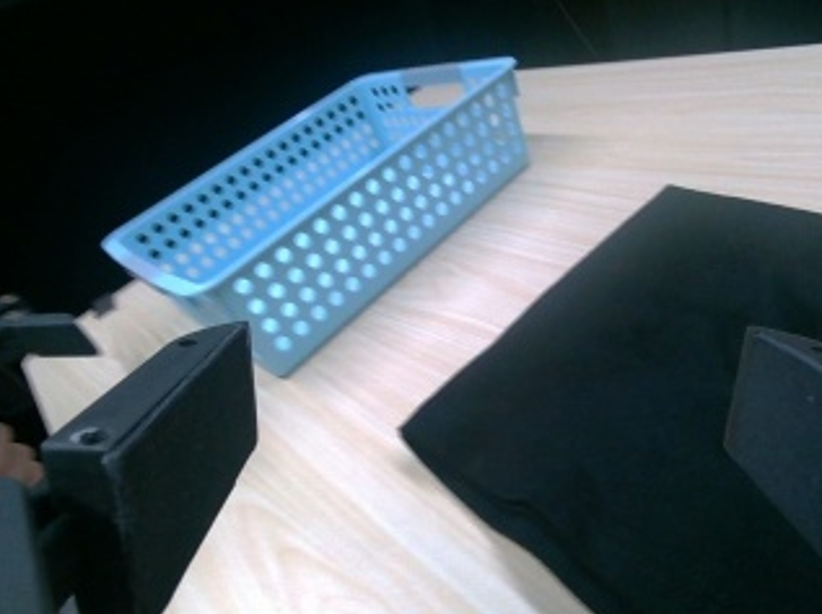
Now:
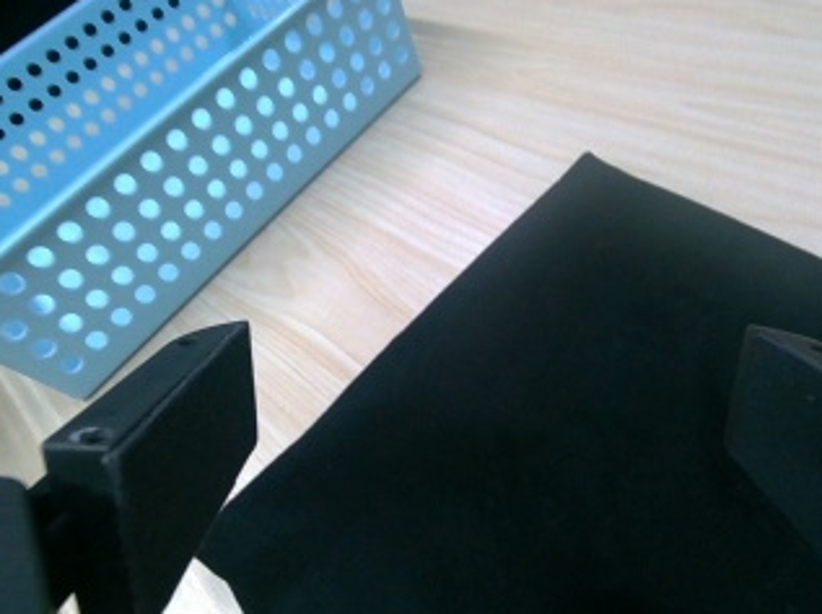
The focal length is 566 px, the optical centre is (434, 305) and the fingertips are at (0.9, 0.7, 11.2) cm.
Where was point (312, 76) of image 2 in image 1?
[442, 167]
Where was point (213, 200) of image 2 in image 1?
[372, 247]
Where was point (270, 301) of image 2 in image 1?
[430, 304]
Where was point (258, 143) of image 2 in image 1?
[403, 210]
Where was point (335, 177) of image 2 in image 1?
[469, 228]
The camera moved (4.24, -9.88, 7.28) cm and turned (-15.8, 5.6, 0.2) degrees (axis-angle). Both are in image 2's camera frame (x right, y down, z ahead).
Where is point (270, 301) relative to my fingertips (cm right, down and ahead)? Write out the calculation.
In image 1: (430, 304)
Lens distortion: small
Corrected for the turn = (430, 304) rotated by (15.8, -5.6, -0.2) degrees = (373, 143)
Parallax in y = 143 - 301 = -158 px
Pixels from centre = 143 - 305 = -162 px
Depth = (focal length · move down - pixels from centre · move ahead) / parallax = (566 · (-9.88) - (-162) · 7.28) / (-158) = (-5592.08 - (-1179.36)) / (-158) = -4412.72 / (-158) = 27.9 cm
Right of the camera = (x - centre x) · depth / focal length = (270 - 434) · 27.9 / 566 = -8.1 cm
Down from the camera = (y - centre y) · depth / focal length = (301 - 305) · 27.9 / 566 = -0.2 cm
Offset = (right, down, depth) - fingertips = (-8.1, -0.2, 27.9) - (0.9, 0.7, 11.2) = (-9.0, -0.9, 16.7) cm
Between the fingers? no
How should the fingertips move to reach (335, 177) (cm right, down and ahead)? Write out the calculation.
In image 1: (469, 228)
Lens distortion: small
Corrected for the turn = (469, 228) rotated by (15.8, -5.6, -0.2) degrees = (413, 58)
Parallax in y = 58 - 177 = -119 px
Pixels from centre = 58 - 305 = -247 px
Depth = (focal length · move down - pixels from centre · move ahead) / parallax = (566 · (-9.88) - (-247) · 7.28) / (-119) = (-5592.08 - (-1798.16)) / (-119) = -3793.92 / (-119) = 31.9 cm
Right of the camera = (x - centre x) · depth / focal length = (335 - 434) · 31.9 / 566 = -5.6 cm
Down from the camera = (y - centre y) · depth / focal length = (177 - 305) · 31.9 / 566 = -7.2 cm
Offset = (right, down, depth) - fingertips = (-5.6, -7.2, 31.9) - (0.9, 0.7, 11.2) = (-6.5, -7.9, 20.7) cm
Between the fingers? no
